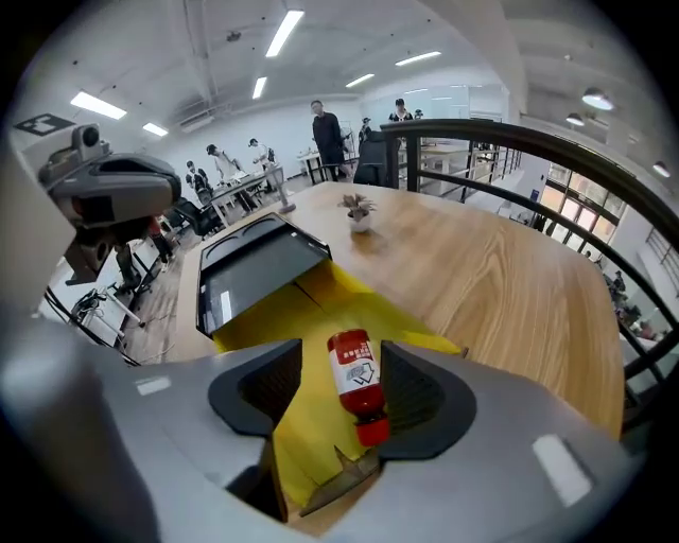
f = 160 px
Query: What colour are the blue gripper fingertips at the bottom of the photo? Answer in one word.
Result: Black, not blue.
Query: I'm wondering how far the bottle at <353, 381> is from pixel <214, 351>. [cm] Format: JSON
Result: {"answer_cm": 24.1}
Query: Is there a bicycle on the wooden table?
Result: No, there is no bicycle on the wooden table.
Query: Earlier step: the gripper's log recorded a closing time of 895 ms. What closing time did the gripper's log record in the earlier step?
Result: The gripper's log recorded a closing time of 895 ms.
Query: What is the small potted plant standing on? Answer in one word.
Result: Table
